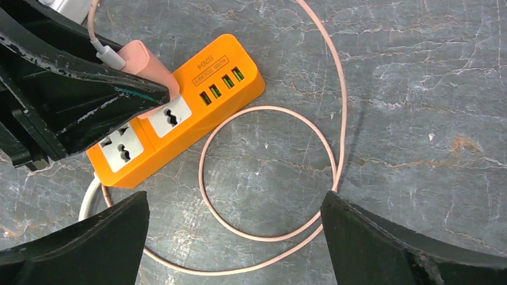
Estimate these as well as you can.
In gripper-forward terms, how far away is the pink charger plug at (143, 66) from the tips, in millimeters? ~89 mm.
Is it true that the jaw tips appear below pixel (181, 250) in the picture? No.
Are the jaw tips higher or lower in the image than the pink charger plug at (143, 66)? Lower.
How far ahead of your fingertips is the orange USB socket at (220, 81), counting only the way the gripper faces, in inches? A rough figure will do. ~4 in.
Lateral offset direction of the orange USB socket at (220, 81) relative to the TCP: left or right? Left.
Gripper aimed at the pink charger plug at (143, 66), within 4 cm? No.
